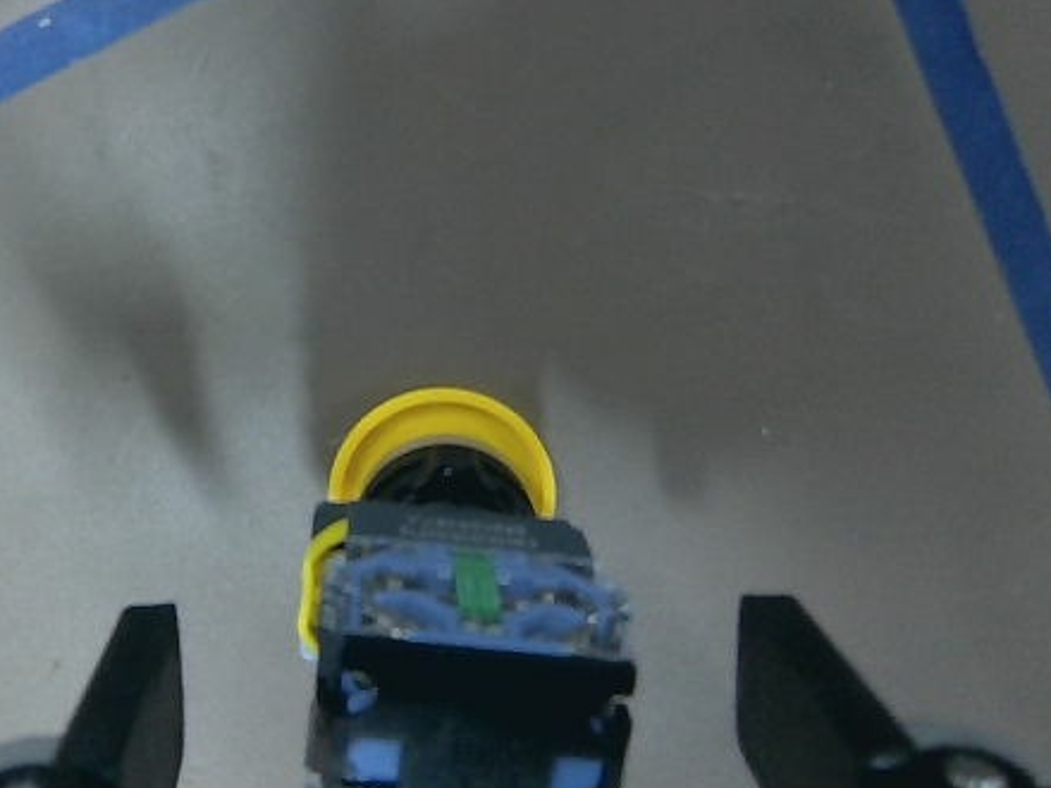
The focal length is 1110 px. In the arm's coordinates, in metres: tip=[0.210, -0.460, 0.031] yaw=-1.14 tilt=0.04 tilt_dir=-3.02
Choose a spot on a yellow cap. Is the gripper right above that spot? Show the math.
Yellow cap: pixel (421, 419)
Going straight down, the gripper lands at: (453, 642)
Error right in the picture ≈ -0.003 m
Error up in the picture ≈ 0.024 m
Picture right, in the arm's axes = (cos(yaw), sin(yaw)) = (cos(-1.14), sin(-1.14)) = (0.418, -0.909)
Picture up, in the arm's axes = (-sin(yaw), cos(yaw)) = (0.909, 0.418)
Move = error right × picture right + error up × picture up = -0.003 × (0.418, -0.909) + 0.024 × (0.909, 0.418) = (0.021, 0.013) m
Target = tip + move = (0.210, -0.460) + (0.021, 0.013) = (0.231, -0.447) m
Distance to move = √(0.021² + 0.013²) = 0.025 m
Lined up (within 0.02 m)? 0.025 ≥ 0.02, so no
